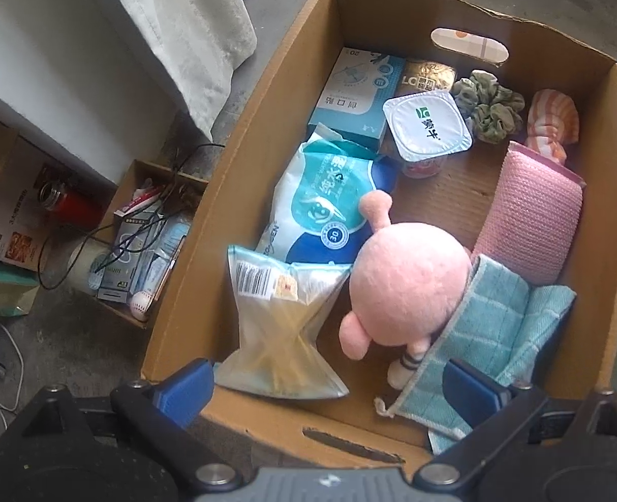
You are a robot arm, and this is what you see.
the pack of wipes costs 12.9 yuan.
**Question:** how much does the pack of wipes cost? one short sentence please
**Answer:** the pack of wipes costs 12.9 yuan.

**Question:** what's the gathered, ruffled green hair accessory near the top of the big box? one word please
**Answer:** scrunchie

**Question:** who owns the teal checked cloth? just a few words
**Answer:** can't tell from the photo

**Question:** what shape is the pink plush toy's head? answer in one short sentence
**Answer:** its head is round, like a ball.

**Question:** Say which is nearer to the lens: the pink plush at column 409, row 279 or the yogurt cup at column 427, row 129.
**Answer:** The pink plush

